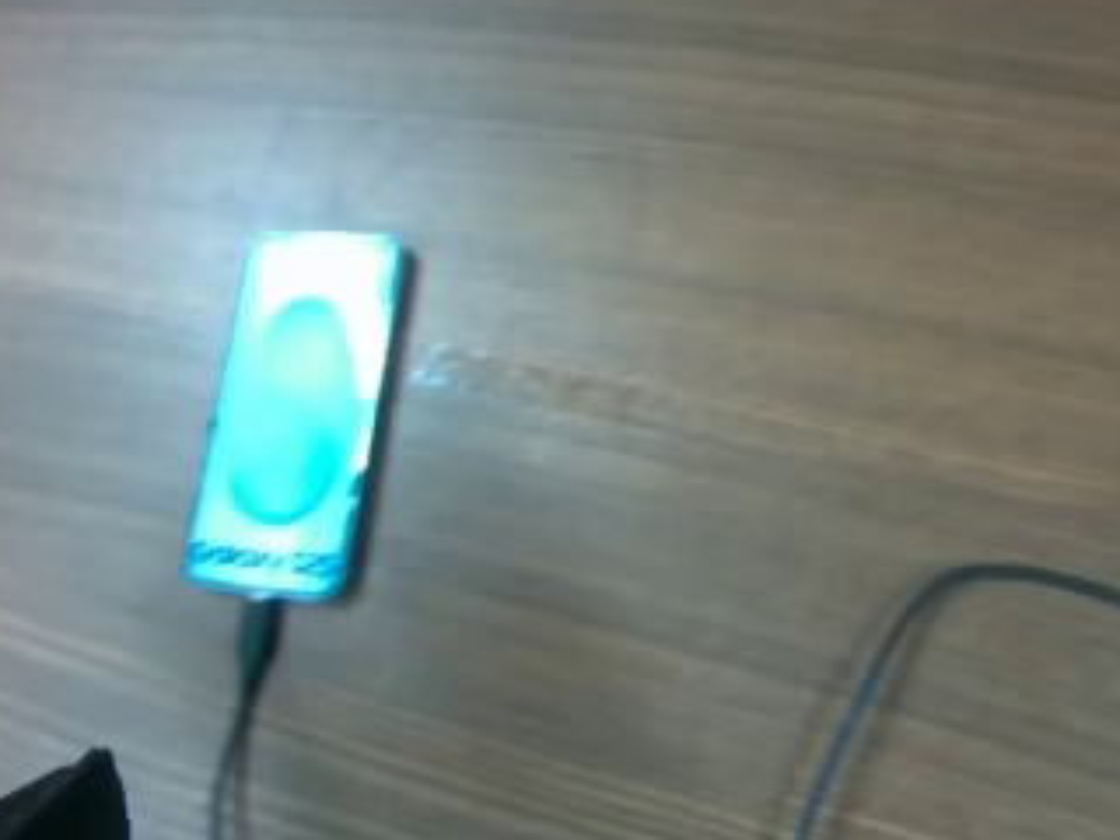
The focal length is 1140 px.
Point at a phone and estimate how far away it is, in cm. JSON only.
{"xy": [299, 418], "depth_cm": 45.0}
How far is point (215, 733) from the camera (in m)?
0.43
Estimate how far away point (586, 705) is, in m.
0.40
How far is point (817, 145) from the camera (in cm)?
43.8
